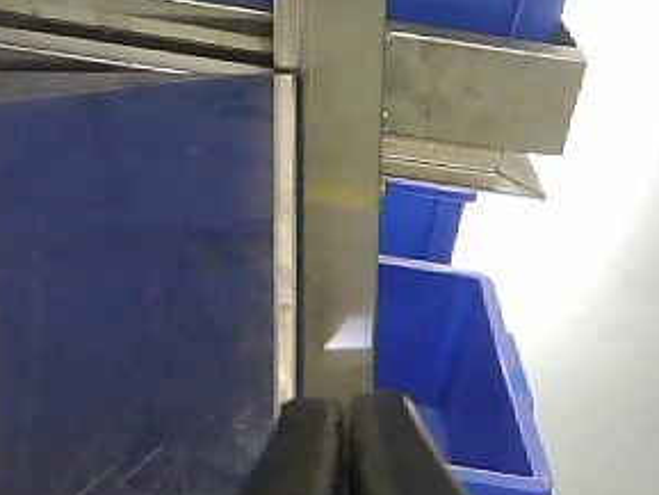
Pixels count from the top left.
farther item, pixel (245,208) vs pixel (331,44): pixel (331,44)
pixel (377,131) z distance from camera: 66.5 cm
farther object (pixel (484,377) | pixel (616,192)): pixel (616,192)
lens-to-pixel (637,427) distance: 161.2 cm
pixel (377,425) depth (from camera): 10.9 cm
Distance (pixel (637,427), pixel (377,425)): 158.2 cm
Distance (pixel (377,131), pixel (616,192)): 168.6 cm
